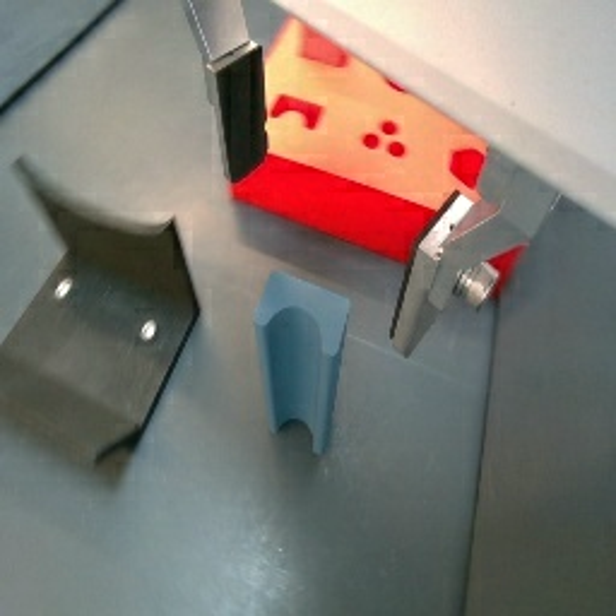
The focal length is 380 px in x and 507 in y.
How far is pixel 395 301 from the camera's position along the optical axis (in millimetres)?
288

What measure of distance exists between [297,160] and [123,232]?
0.417 feet

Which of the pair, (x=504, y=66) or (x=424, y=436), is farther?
(x=424, y=436)

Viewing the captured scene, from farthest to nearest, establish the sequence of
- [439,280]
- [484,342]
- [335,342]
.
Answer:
[484,342] > [335,342] > [439,280]

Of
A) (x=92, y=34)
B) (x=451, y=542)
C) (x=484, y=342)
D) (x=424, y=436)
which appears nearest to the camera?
(x=451, y=542)

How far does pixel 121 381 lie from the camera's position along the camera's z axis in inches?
9.92

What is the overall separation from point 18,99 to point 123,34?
13.2 centimetres

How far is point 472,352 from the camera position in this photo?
10.62 inches

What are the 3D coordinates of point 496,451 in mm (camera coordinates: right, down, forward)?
(119, 65, 225)

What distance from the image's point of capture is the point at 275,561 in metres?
0.213

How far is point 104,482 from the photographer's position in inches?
9.10

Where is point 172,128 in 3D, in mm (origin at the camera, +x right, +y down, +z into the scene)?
(-129, -135, 375)

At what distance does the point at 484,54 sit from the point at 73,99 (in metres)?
0.450

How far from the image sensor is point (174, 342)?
265 mm

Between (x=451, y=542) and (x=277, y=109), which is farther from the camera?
(x=277, y=109)

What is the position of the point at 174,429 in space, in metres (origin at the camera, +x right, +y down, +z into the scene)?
(-0.083, 0.060, 0.246)

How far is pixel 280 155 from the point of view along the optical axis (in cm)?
28.4

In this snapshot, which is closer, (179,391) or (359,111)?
(179,391)

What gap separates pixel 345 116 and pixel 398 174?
0.063 metres

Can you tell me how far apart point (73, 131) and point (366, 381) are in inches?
13.51

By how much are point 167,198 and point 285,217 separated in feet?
0.352

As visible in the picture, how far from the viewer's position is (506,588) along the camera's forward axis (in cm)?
18.7

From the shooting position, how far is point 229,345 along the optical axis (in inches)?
10.71
